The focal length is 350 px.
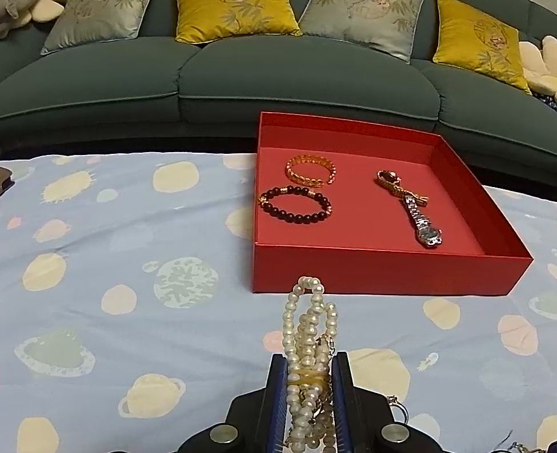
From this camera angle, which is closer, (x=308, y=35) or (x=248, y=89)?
(x=248, y=89)

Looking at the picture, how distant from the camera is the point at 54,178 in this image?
0.376 meters

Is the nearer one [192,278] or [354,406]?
[354,406]

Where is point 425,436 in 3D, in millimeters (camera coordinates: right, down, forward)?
(34, 48, 66)

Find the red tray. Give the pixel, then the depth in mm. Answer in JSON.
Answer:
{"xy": [385, 272], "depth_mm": 252}

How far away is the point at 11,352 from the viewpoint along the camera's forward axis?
0.654 feet

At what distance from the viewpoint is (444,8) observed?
113.0cm

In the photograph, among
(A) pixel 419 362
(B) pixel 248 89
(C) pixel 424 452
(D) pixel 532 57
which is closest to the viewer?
(C) pixel 424 452

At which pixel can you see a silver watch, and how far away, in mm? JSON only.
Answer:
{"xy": [424, 226], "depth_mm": 335}

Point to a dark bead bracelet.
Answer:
(295, 203)

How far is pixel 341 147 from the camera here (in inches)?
17.51

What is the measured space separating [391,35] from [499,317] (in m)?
1.141

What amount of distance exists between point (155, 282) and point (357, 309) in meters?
0.159

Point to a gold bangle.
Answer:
[309,169]

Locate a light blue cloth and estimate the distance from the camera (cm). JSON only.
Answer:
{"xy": [83, 295], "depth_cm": 24.9}

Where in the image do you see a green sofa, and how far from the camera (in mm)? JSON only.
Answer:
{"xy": [254, 66], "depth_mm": 859}

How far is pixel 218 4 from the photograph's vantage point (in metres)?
1.026

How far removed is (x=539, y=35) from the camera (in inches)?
47.95

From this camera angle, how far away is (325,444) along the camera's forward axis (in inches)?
4.02

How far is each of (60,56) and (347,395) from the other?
127.9 cm

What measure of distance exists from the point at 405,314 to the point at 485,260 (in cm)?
8.0

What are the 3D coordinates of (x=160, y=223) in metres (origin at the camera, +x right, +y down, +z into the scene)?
(-0.109, -0.005, 0.318)

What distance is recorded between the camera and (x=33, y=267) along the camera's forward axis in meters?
0.266
